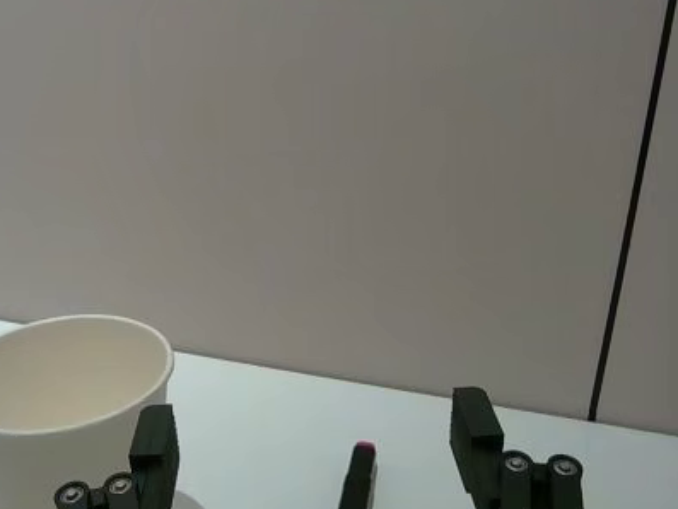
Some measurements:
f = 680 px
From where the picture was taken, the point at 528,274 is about 41.3 cm away.
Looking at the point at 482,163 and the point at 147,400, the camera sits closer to the point at 147,400.
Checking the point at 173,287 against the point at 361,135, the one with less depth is the point at 361,135.
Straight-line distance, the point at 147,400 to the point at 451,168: 22.6 cm.
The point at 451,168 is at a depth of 39.7 cm.
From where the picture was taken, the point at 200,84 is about 41.2 cm away.
